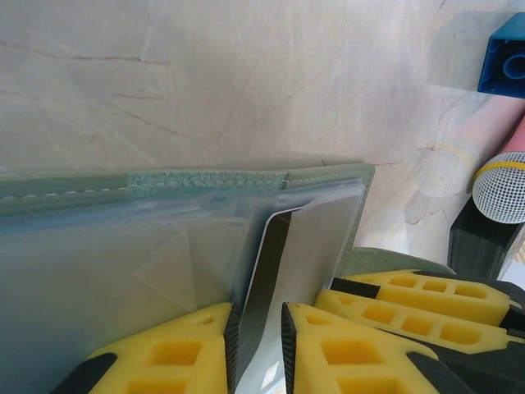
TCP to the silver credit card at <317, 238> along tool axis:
31 mm
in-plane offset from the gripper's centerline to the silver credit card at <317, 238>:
21 mm right / 8 mm up
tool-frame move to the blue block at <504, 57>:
134 mm right / 65 mm up / 121 mm forward
